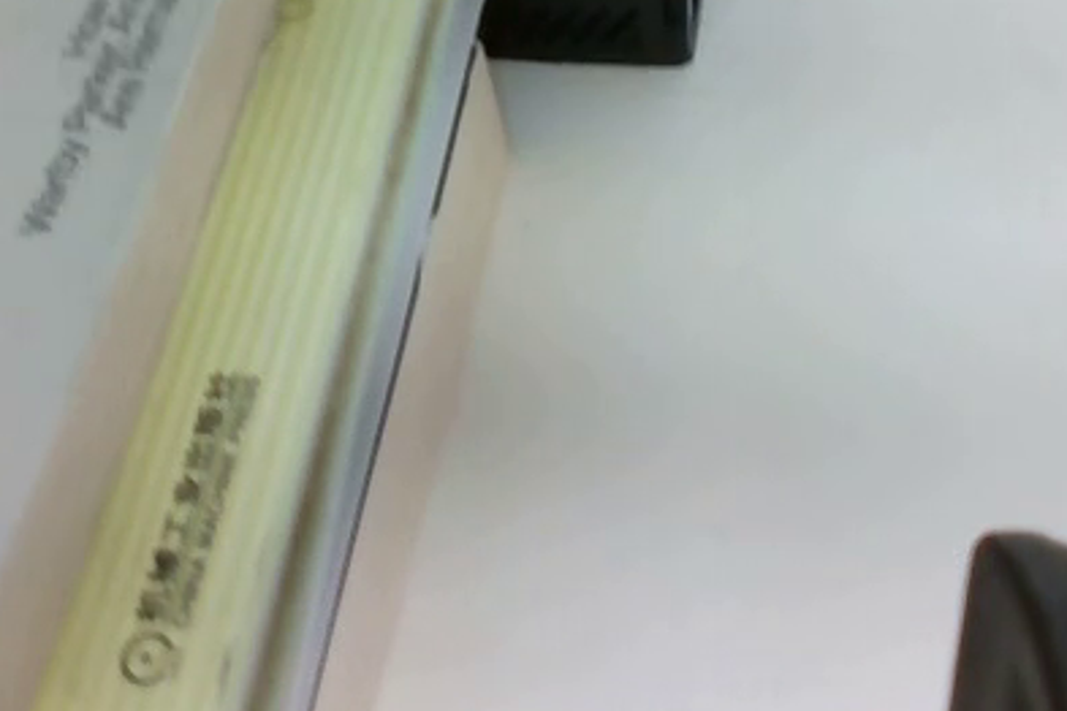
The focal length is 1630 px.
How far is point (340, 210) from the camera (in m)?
0.234
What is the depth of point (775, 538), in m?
0.307
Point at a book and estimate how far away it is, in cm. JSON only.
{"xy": [145, 698], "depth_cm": 19.7}
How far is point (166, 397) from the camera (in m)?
0.219
